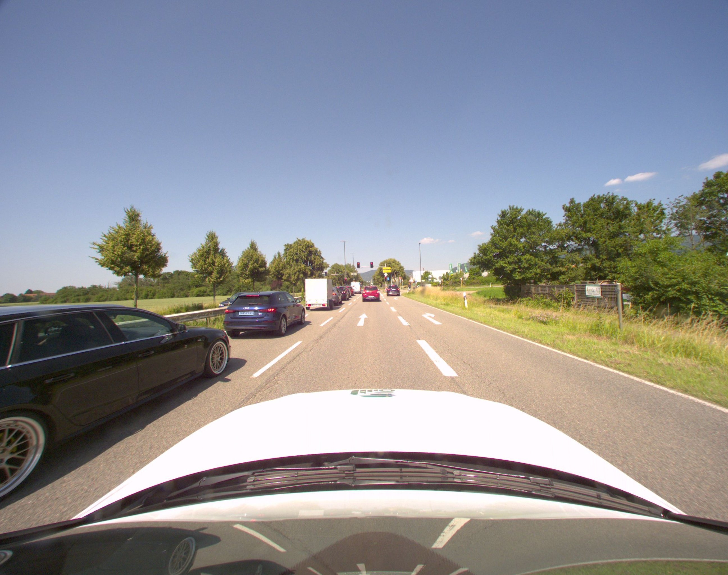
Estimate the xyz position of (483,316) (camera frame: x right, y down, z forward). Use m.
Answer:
(5.26, 1.37, 12.48)

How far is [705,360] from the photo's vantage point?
520 cm

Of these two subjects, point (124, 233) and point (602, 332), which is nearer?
point (602, 332)

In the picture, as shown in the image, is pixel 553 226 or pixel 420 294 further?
pixel 420 294

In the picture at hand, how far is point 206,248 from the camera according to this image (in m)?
35.8

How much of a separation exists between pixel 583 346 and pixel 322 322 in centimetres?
883

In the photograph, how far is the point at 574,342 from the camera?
268 inches

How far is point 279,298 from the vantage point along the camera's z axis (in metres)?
8.81

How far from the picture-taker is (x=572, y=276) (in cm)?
2460

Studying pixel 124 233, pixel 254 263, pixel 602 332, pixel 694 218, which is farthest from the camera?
pixel 254 263

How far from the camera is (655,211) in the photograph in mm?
26283

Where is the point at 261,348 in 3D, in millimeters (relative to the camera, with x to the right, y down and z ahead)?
(-2758, 1576, 6968)

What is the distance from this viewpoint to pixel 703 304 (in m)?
11.4

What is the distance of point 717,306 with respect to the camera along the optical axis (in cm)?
1105

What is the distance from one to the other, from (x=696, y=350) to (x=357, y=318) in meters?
10.2

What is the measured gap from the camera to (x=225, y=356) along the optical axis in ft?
16.5

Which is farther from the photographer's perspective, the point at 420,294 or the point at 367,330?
the point at 420,294

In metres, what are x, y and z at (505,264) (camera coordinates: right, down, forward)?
(12.43, -1.90, 24.73)

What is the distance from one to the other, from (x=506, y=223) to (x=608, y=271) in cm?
932

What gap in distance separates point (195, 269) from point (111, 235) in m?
13.1

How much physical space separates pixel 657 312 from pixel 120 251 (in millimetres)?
35768

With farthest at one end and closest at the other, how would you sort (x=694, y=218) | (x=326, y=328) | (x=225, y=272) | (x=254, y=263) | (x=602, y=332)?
(x=254, y=263), (x=225, y=272), (x=694, y=218), (x=326, y=328), (x=602, y=332)

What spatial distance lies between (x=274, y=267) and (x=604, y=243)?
2141 inches
